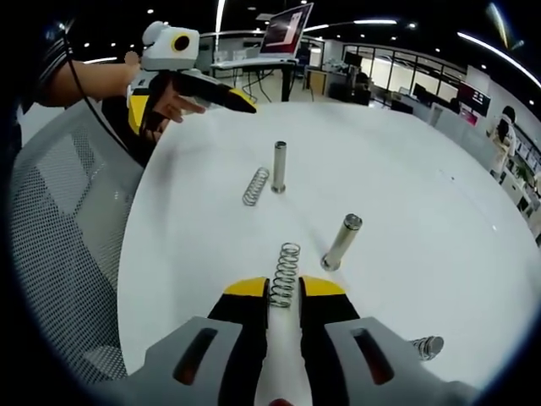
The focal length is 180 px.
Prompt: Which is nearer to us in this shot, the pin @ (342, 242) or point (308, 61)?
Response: The pin @ (342, 242), I think.

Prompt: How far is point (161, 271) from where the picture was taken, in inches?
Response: Its depth is about 4.8 in.

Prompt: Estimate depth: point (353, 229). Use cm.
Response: That's 9.9 cm.

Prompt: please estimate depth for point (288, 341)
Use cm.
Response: Estimated at 9.2 cm.

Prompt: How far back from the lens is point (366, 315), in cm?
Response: Around 10.2 cm.

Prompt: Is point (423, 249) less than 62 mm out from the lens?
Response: no

